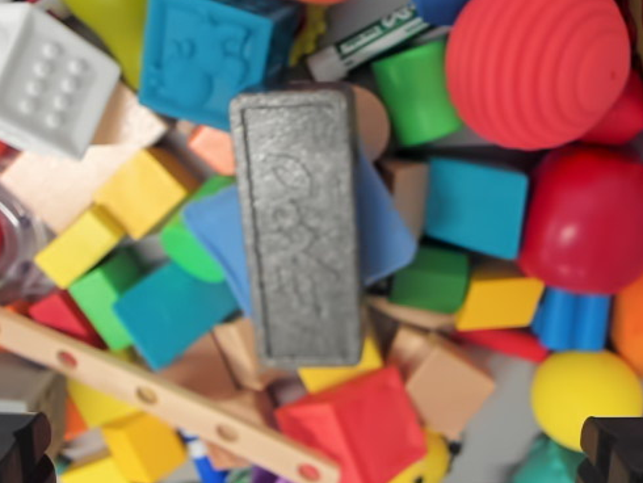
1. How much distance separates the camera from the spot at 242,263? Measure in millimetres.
333
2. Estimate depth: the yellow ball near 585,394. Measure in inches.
14.6
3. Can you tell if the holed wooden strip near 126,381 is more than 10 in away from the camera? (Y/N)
Y
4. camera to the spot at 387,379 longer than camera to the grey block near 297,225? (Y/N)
Y
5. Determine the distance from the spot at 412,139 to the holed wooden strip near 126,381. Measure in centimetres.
20.5
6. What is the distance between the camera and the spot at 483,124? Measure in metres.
0.308
